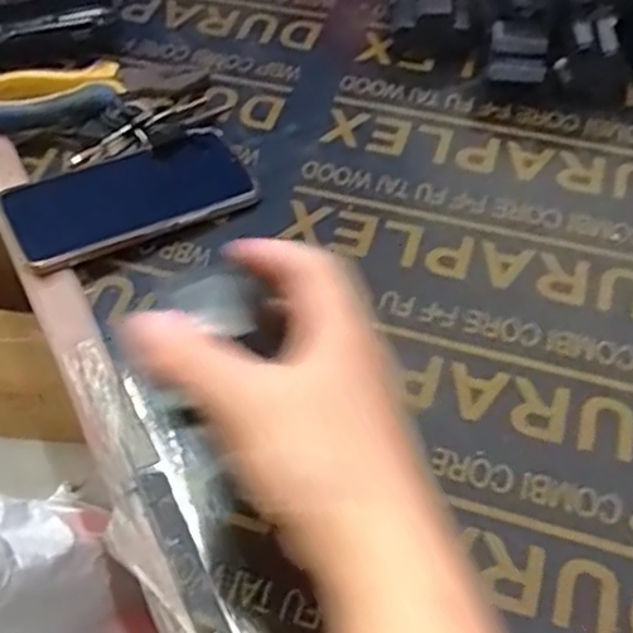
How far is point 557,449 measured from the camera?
0.420 meters

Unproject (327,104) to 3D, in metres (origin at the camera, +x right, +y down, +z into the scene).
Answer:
(0.004, -0.155, 0.590)

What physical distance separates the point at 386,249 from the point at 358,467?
268 millimetres

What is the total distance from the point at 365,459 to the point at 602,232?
1.067 feet

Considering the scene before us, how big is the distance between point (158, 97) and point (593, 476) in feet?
1.296

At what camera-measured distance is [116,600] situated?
2.334ft

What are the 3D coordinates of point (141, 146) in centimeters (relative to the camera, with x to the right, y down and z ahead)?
(-12.6, -11.8, 54.3)

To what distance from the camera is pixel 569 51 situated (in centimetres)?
58.7

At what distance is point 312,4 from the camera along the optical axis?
672mm

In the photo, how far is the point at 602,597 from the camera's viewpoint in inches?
14.56

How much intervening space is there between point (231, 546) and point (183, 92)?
14.07 inches

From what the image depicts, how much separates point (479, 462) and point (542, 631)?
0.091 meters

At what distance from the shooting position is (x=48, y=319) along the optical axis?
0.451 meters

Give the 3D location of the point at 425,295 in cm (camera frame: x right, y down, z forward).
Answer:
(6.4, -1.0, 48.3)

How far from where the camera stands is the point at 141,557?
372mm

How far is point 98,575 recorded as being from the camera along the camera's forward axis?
62.3 cm

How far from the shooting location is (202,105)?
580mm

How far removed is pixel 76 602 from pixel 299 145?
409mm
